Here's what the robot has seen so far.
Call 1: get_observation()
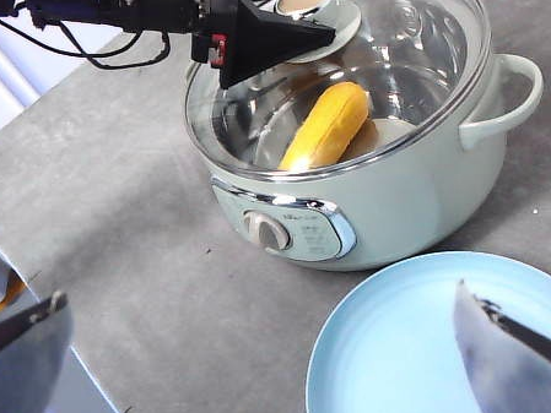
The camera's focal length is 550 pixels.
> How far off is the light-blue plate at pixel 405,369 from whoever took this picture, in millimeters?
398mm
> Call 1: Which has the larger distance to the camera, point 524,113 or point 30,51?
Point 30,51
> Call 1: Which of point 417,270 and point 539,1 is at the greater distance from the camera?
Point 539,1
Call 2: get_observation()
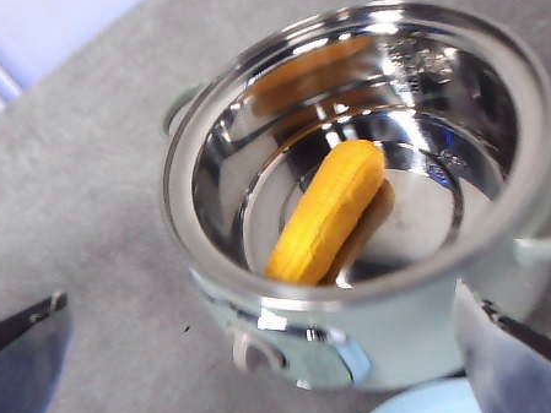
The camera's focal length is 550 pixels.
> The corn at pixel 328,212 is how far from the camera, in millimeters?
363mm
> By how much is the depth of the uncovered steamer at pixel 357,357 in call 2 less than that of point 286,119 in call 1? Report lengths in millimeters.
233mm
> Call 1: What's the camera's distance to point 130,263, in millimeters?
564mm
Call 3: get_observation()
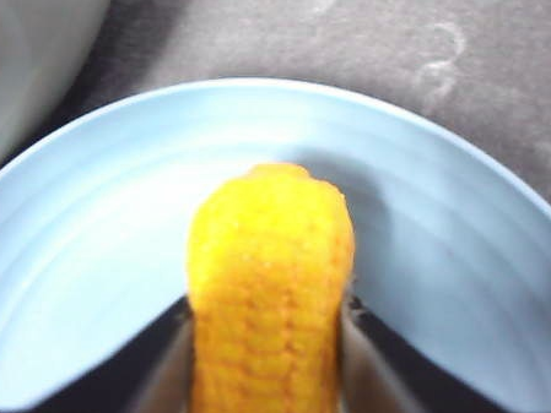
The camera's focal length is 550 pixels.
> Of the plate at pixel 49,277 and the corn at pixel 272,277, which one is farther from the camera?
The plate
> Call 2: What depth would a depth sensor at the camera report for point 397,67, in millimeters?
387mm
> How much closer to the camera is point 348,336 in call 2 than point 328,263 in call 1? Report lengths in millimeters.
142mm
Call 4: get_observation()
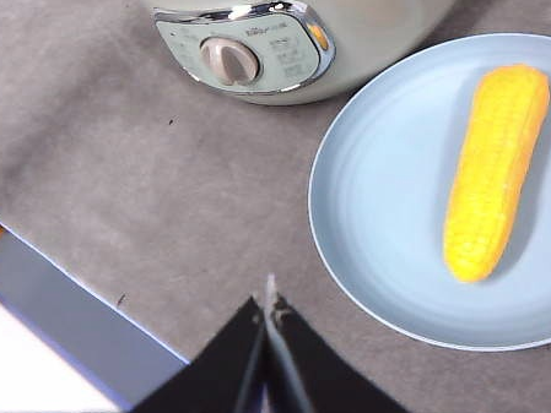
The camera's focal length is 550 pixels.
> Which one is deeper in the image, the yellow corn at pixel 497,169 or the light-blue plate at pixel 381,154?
The light-blue plate
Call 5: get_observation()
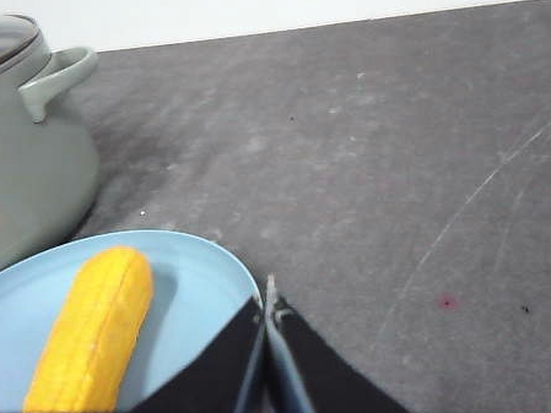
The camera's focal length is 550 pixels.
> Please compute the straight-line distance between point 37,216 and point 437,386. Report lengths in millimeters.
260mm
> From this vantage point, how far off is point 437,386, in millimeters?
251mm
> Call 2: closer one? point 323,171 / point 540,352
Point 540,352
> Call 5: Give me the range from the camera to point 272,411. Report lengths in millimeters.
138mm
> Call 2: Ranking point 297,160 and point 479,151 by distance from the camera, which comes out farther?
Point 297,160
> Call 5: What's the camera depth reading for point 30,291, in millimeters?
342mm
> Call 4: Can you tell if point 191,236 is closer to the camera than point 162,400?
No
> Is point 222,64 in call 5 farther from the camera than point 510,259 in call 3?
Yes
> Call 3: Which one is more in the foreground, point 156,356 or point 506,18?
Point 156,356
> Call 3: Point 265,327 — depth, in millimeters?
112mm
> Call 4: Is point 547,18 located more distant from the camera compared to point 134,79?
No
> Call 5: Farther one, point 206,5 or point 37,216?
Point 206,5
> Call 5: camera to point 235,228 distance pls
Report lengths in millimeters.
386mm
